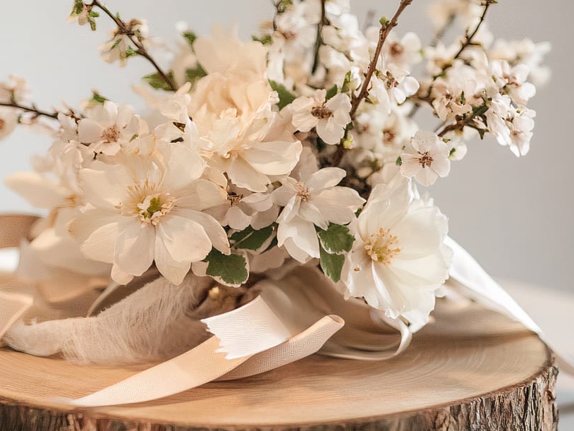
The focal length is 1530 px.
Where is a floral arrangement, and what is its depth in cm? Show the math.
Location: (272, 117)
Edge pixels: (8, 180), (547, 49)
Apparent span = √((547 − 8)² + (180 − 49)²) = 555 px
True span ≈ 28.9 cm
Depth = focal length × true span ÷ apparent span = 1530 × 28.9 ÷ 555 = 79.7 cm
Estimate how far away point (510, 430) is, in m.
0.772
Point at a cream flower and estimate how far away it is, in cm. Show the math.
Location: (237, 113)
Edge pixels: (214, 28), (258, 189)
Apparent span = √((258 − 214)² + (189 − 28)²) = 167 px
True span ≈ 8.7 cm
Depth = focal length × true span ÷ apparent span = 1530 × 8.7 ÷ 167 = 79.7 cm
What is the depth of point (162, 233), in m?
0.761
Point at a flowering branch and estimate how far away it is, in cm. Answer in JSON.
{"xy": [96, 2], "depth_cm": 77.3}
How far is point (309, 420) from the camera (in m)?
0.730
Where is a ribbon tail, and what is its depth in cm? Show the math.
Location: (221, 354)
Edge pixels: (62, 401), (336, 316)
Apparent span = √((336 − 62)² + (401 − 316)²) = 287 px
True span ≈ 14.6 cm
Depth = focal length × true span ÷ apparent span = 1530 × 14.6 ÷ 287 = 77.8 cm
